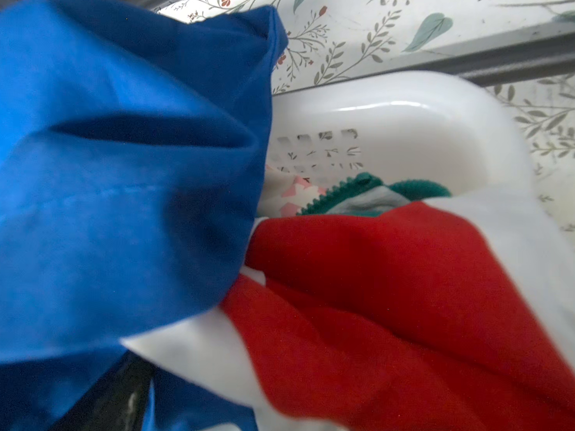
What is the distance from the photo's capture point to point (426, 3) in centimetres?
20.5

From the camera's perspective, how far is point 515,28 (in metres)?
0.19

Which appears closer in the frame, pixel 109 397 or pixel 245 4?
pixel 109 397

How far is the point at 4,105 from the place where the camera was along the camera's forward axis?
62 millimetres

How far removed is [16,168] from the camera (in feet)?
0.18

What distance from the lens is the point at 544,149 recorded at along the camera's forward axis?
0.17 metres

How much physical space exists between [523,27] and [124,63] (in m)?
0.24

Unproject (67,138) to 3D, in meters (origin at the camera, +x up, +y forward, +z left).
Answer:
(0.018, 0.058, 0.056)

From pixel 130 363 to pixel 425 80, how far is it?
0.443 feet

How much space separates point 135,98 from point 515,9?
0.24 m

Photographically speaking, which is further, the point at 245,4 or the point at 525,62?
the point at 245,4

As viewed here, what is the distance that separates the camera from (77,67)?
6.1 cm

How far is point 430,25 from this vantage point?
203 mm

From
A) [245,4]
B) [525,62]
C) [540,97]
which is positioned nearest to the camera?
[525,62]

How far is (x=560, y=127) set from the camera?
0.17 meters

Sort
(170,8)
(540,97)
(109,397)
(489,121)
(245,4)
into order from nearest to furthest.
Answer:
(109,397) → (489,121) → (540,97) → (245,4) → (170,8)

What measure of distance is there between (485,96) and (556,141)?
10.8cm

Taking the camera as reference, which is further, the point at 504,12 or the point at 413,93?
the point at 504,12

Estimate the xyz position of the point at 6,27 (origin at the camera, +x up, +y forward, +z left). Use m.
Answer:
(0.045, 0.056, 0.073)

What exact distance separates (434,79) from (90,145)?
11.8 centimetres

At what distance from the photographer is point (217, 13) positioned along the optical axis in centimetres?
27.8

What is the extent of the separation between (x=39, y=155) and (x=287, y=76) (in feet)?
0.72

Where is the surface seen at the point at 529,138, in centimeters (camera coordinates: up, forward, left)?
(4.4, 17.8, -14.2)
